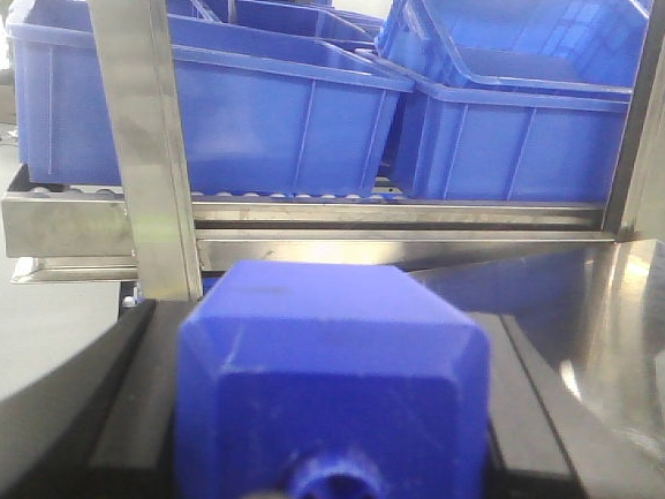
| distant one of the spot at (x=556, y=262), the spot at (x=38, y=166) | spot at (x=556, y=262) |
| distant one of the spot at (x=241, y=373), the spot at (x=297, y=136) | spot at (x=297, y=136) |
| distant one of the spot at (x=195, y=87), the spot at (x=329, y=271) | spot at (x=195, y=87) |
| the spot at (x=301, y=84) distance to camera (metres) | 0.68 |
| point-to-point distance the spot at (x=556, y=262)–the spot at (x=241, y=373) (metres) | 0.72 |
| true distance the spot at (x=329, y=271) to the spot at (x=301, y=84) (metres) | 0.61 |
